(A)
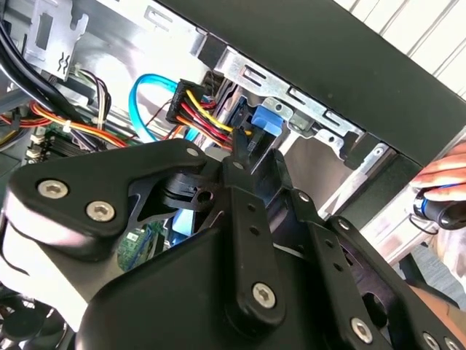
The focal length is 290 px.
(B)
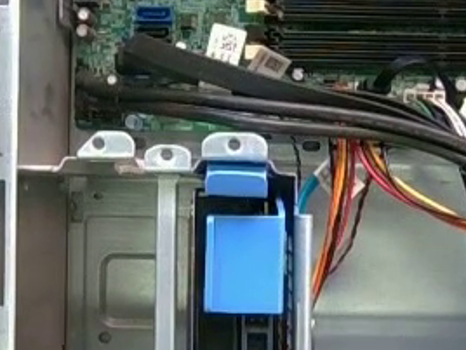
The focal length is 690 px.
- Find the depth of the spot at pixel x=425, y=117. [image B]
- 271 mm
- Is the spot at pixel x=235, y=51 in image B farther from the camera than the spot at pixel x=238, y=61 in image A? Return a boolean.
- True
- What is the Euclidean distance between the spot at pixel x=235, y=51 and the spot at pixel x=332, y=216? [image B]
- 74 mm
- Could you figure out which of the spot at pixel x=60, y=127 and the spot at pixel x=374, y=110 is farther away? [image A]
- The spot at pixel x=60, y=127
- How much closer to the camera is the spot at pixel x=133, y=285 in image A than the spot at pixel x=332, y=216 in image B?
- 207 mm
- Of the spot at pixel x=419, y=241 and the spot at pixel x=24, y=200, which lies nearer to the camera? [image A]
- The spot at pixel x=24, y=200
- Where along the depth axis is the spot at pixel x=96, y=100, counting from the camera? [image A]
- 301 mm
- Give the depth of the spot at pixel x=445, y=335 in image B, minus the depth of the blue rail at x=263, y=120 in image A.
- 189 mm
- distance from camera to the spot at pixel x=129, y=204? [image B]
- 337 mm
